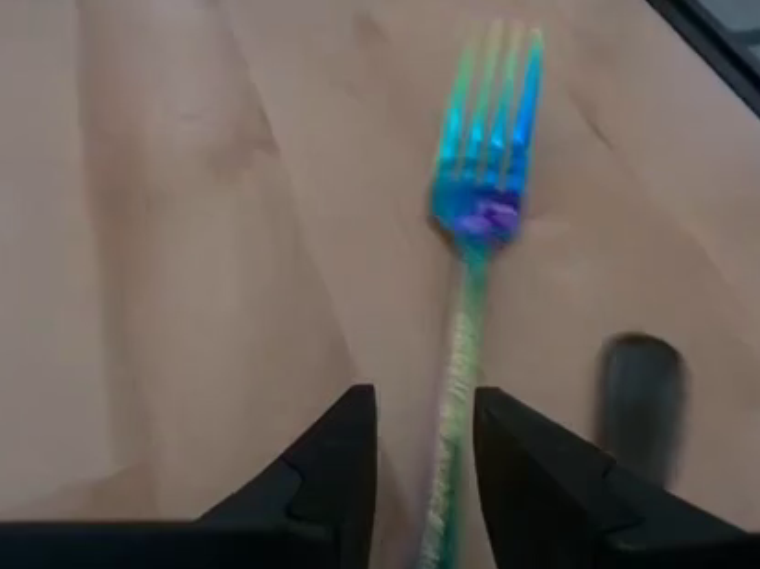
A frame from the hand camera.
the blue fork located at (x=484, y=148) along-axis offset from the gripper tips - 68 mm
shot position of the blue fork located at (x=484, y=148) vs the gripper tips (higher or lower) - Higher
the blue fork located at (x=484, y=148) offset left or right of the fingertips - Right: 16 mm
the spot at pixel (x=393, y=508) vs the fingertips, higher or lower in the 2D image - Lower
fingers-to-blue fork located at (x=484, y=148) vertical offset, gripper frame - Up: 43 mm
